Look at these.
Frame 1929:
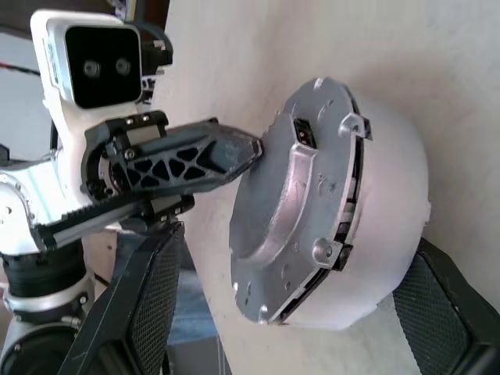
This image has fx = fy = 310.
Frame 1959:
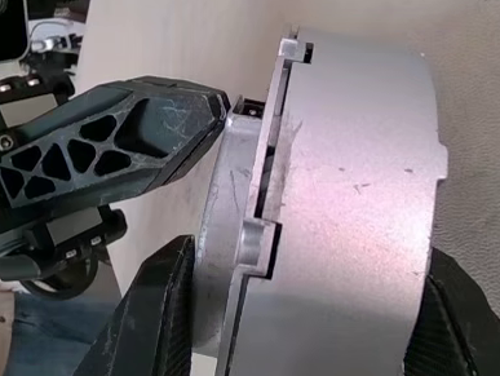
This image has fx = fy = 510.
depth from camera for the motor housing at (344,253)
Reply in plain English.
7.4 centimeters from the camera.

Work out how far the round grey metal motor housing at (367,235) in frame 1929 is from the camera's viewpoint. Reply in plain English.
7.4 centimeters from the camera.

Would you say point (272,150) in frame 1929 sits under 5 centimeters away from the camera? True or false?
False

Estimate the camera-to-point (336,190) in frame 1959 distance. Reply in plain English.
Roughly 7.6 centimeters.

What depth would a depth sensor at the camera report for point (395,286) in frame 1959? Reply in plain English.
It's about 7.3 centimeters away.

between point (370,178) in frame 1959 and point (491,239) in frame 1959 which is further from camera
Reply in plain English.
Point (491,239) in frame 1959 lies farther out.

